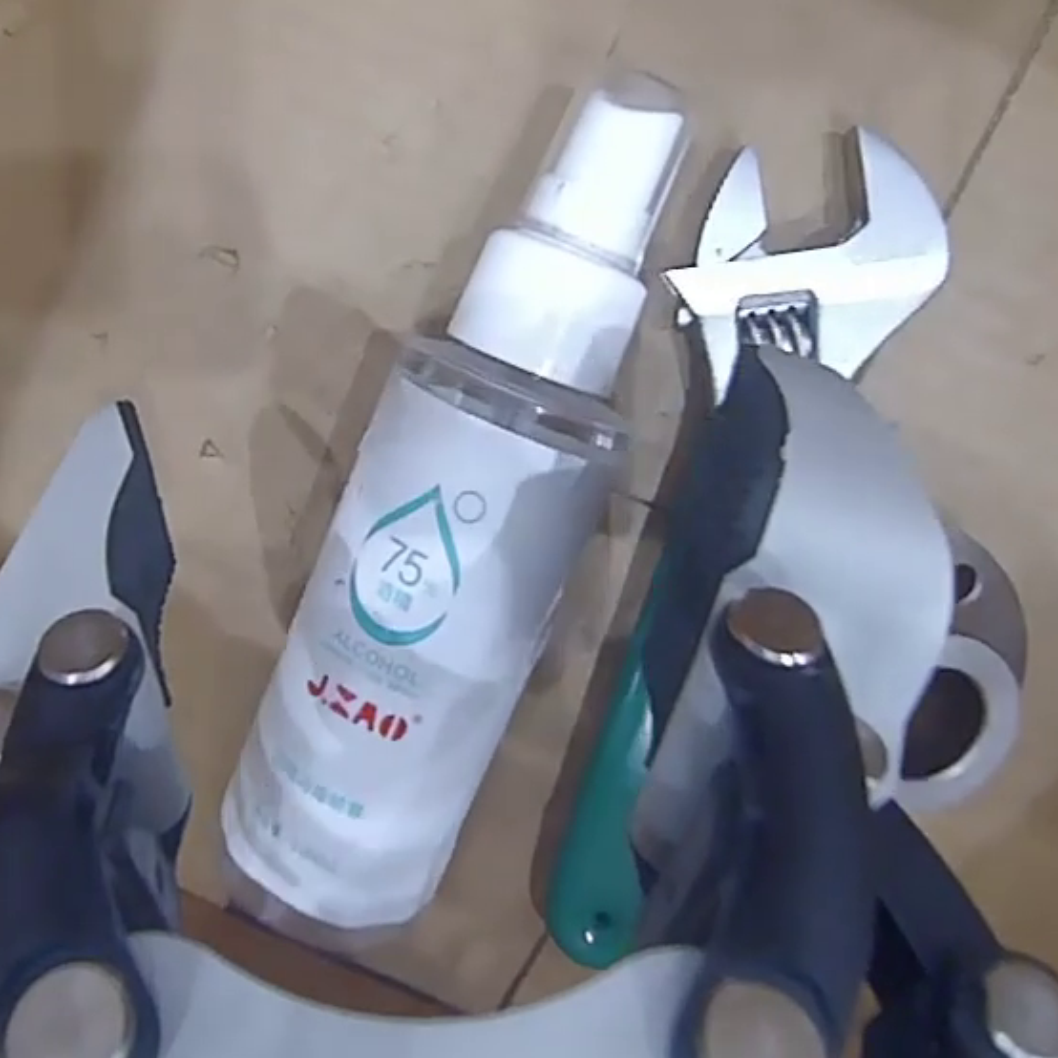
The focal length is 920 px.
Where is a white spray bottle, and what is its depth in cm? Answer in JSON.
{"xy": [491, 453], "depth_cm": 12.7}
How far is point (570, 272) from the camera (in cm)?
13.6
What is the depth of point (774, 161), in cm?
15.0
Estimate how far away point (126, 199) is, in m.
0.164
